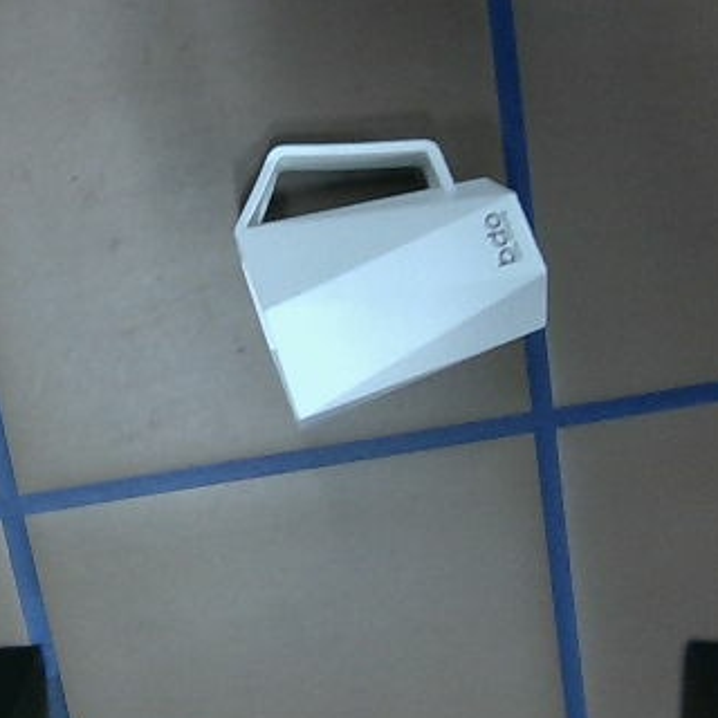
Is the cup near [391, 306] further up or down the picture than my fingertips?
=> Up.
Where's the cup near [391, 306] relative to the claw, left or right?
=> Right.
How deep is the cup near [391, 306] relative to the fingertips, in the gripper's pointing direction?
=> Around 22.1 cm.
